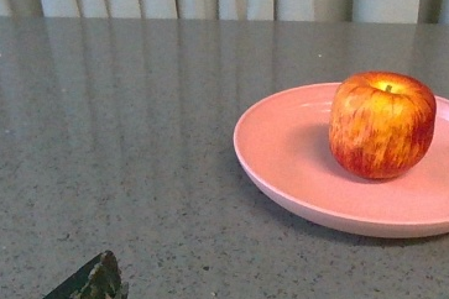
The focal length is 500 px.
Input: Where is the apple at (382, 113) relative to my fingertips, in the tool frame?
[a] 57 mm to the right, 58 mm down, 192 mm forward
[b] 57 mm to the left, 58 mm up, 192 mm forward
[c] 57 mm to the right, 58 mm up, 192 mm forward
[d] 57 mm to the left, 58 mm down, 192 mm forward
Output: [a] 57 mm to the right, 58 mm down, 192 mm forward
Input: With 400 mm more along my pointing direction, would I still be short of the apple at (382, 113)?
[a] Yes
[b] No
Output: [b] No
